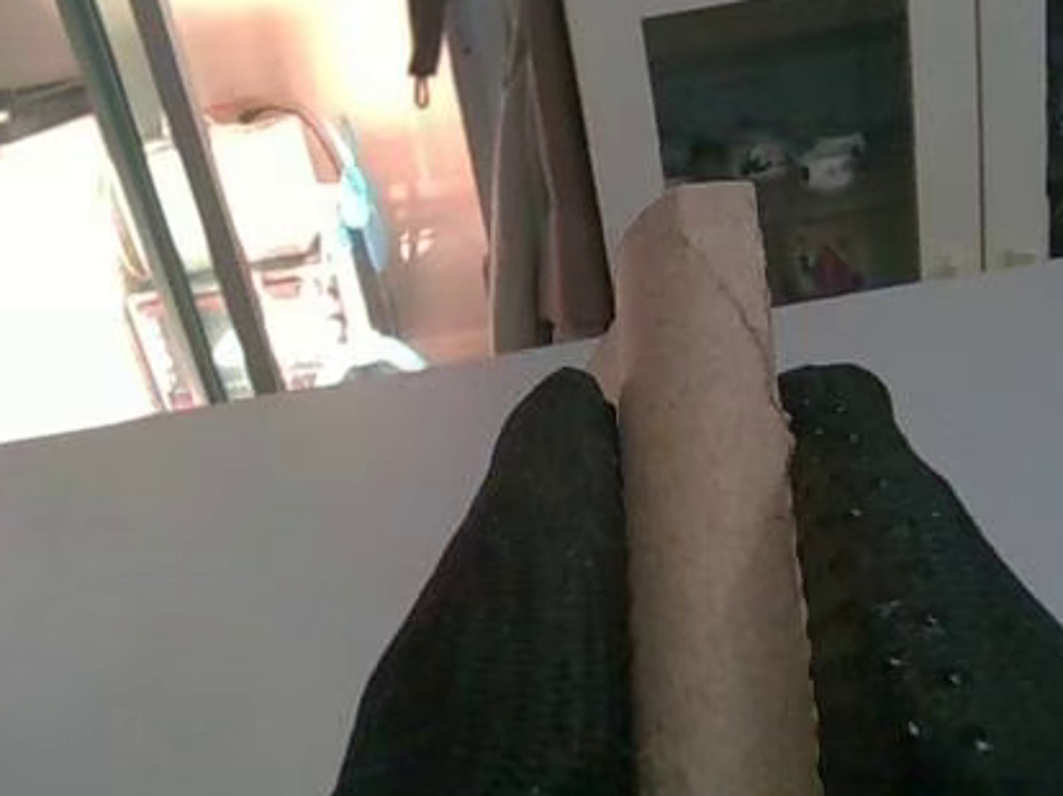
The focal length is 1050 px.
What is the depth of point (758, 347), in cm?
9.3
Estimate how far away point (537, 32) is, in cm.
105.1
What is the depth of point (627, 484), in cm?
8.4
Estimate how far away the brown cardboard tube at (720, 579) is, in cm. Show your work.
Actual span ≈ 1.2 cm
Endpoints: (630, 585), (799, 574)
Span in the image = √((799 − 630)² + (585 − 574)²) = 169 px
Distance from the camera = focal length × actual span / span in the image = 1050 × 1.2 / 169 = 7.5 cm
